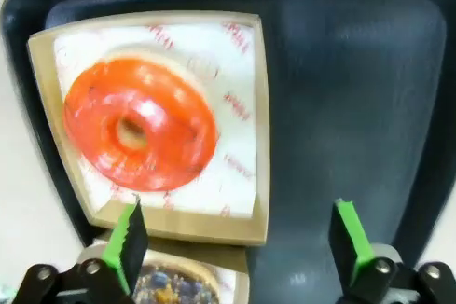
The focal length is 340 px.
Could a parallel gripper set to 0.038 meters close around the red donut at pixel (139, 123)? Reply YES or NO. NO
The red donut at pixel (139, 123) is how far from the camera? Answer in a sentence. Along the camera's viewing axis, the red donut at pixel (139, 123) is 18.0 centimeters out.
